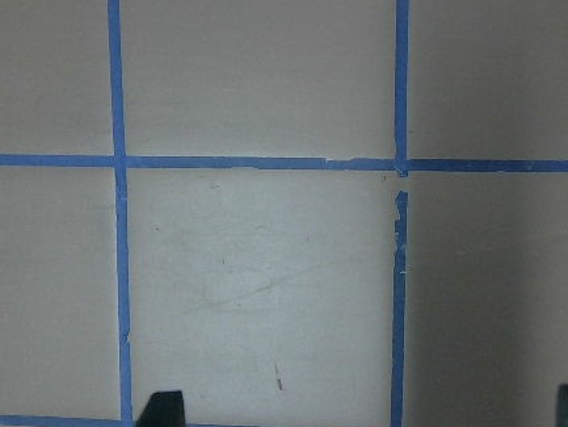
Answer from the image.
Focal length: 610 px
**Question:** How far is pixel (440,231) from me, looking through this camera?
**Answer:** In this image, the depth of pixel (440,231) is roughly 0.500 meters.

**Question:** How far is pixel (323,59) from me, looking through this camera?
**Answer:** In this image, the depth of pixel (323,59) is roughly 0.490 meters.

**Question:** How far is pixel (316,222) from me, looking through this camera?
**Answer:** In this image, the depth of pixel (316,222) is roughly 0.512 meters.

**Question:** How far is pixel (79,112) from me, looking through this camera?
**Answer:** In this image, the depth of pixel (79,112) is roughly 0.523 meters.

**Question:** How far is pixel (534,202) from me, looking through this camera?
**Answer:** In this image, the depth of pixel (534,202) is roughly 0.487 meters.

